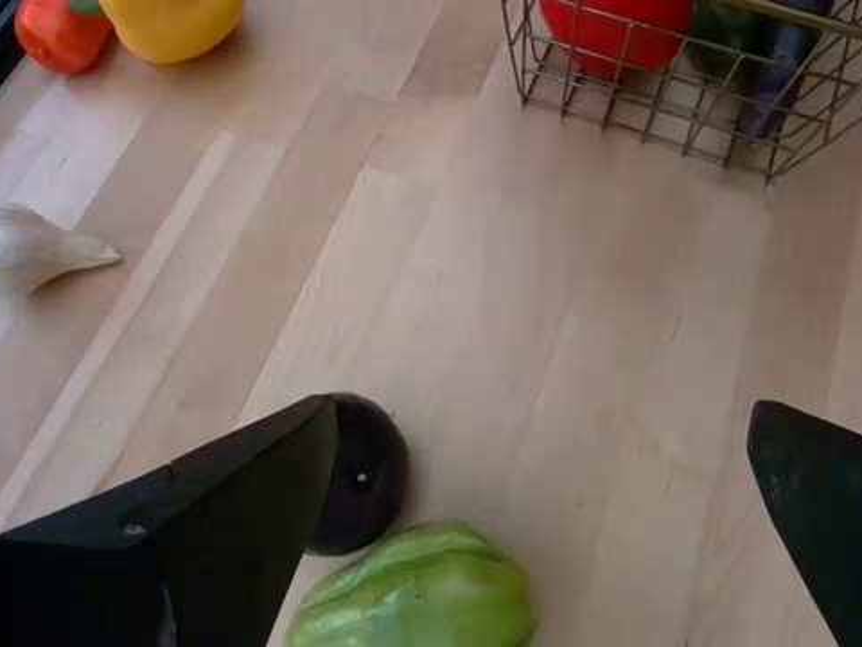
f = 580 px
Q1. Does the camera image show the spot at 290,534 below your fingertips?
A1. yes

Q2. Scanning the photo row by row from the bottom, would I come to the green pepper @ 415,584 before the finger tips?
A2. yes

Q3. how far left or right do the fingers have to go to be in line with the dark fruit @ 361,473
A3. left by 2.3 in

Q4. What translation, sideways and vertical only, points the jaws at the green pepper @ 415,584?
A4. left by 1.3 in, down by 4.3 in

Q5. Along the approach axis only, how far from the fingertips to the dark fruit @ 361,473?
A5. 4.2 in

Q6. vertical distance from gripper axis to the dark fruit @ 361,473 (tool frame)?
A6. down by 3.2 in

